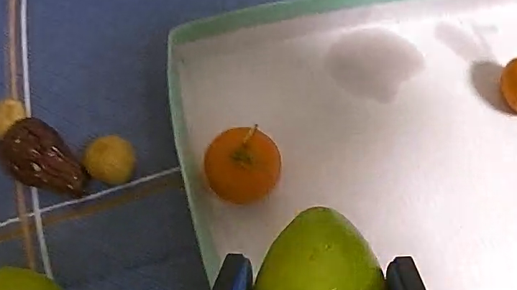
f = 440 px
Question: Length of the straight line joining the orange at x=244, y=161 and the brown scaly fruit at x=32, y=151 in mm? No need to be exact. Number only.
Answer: 109

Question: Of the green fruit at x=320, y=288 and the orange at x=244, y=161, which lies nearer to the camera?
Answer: green fruit

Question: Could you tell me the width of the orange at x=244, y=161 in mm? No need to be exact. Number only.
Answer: 35

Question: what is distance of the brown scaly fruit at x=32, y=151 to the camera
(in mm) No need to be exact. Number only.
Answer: 188

